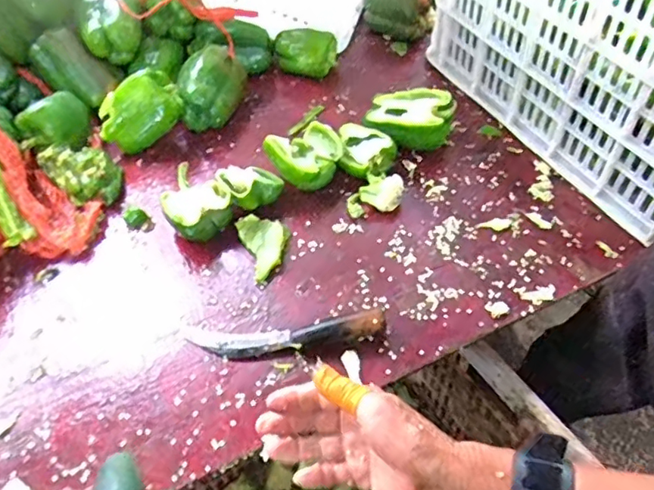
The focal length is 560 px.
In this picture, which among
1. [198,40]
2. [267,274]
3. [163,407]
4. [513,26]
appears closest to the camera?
[163,407]

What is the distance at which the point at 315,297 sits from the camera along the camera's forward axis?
0.597m

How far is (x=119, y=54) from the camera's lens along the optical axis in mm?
756

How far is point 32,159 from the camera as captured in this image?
70.2 cm

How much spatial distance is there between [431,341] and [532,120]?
0.357m

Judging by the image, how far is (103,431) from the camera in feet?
1.683

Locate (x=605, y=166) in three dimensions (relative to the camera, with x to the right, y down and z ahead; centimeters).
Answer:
(32.6, -9.2, 64.2)

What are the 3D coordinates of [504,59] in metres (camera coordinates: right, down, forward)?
(0.233, -0.244, 0.725)

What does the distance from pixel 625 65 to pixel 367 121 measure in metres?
0.308

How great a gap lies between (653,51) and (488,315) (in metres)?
0.310

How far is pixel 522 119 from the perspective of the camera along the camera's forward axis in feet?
2.448

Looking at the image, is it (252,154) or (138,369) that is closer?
(138,369)

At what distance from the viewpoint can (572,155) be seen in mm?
691

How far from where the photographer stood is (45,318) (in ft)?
1.963

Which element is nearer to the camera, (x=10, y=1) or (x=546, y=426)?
(x=546, y=426)

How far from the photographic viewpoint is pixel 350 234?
651 mm

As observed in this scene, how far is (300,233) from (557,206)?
12.43 inches

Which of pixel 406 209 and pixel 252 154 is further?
pixel 252 154

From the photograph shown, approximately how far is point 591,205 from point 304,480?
47.3 cm

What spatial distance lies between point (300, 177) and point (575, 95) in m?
0.339

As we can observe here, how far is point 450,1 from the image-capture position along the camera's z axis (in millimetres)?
778

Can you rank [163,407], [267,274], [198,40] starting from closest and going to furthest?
[163,407]
[267,274]
[198,40]

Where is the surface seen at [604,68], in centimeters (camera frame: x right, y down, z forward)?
(30.2, -19.3, 59.6)
